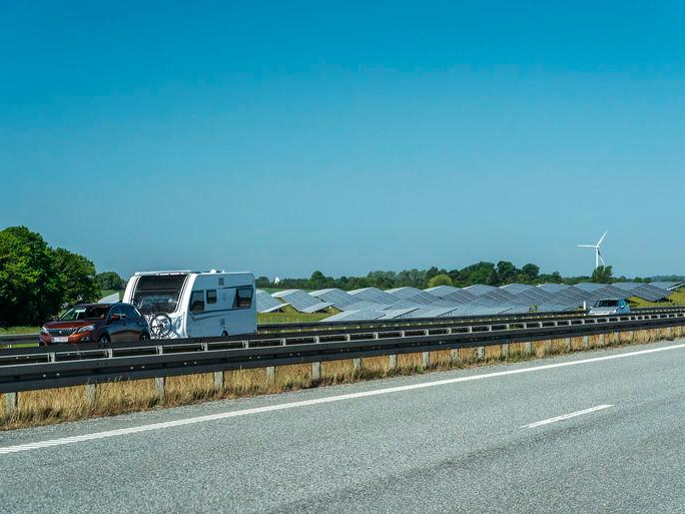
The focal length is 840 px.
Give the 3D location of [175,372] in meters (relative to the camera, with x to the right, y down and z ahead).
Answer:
(-2.83, 1.95, 14.21)

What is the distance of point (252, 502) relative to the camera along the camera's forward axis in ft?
23.8

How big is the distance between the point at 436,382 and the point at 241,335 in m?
10.2

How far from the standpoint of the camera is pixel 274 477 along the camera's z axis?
8211mm

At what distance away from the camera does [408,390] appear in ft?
52.7

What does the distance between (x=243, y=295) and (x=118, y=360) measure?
53.4 feet

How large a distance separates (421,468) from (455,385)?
8.40 m

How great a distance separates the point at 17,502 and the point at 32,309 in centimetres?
7210

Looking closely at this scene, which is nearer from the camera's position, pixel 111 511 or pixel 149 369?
pixel 111 511

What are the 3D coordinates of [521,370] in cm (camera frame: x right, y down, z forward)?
(442, 280, 2064)

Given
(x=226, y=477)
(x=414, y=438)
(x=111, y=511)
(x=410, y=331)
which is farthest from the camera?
(x=410, y=331)

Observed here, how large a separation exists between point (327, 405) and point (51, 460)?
18.2 feet

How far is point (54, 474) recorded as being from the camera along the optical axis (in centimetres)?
832

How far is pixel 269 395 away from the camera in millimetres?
15367

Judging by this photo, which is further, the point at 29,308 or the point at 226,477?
the point at 29,308

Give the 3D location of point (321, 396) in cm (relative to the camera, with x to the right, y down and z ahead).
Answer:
(-37, 251, 1511)

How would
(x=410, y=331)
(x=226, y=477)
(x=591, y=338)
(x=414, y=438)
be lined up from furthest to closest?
(x=591, y=338) → (x=410, y=331) → (x=414, y=438) → (x=226, y=477)

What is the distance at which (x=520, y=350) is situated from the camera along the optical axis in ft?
82.9

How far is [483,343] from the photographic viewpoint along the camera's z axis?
23209mm

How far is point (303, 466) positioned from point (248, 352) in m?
7.22

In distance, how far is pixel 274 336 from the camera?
2817 centimetres

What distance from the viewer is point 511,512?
7075 mm

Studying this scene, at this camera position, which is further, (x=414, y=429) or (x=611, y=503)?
(x=414, y=429)
